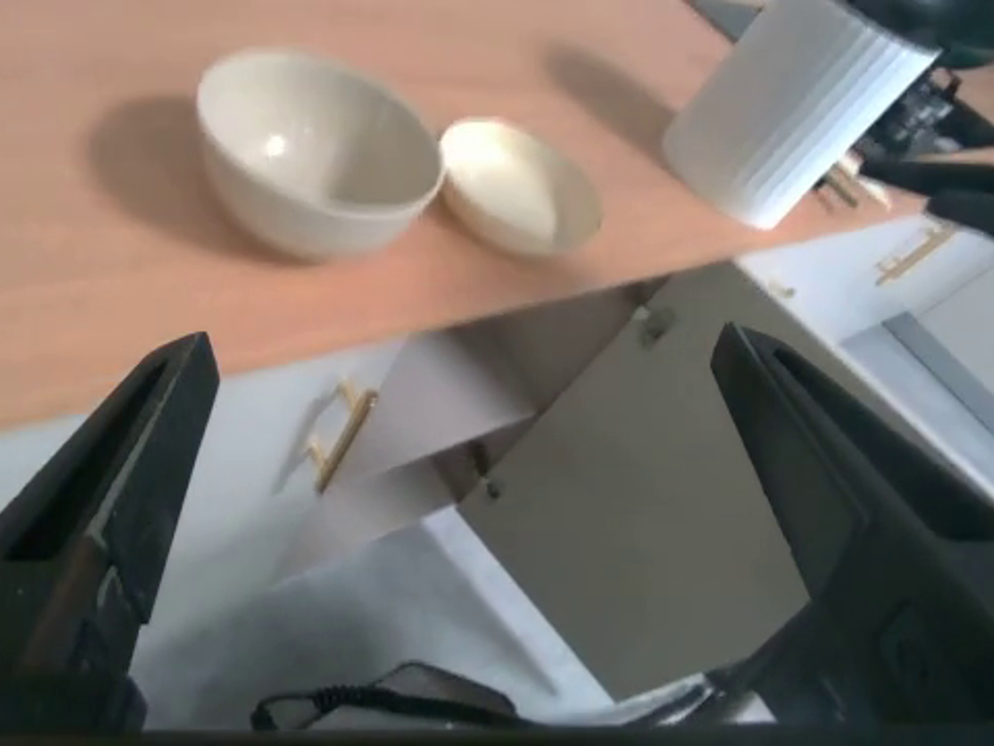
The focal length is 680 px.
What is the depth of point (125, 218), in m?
0.35
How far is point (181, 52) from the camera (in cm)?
45.7
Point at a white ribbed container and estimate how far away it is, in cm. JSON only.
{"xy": [785, 115], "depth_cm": 58.8}
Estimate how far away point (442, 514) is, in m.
1.25
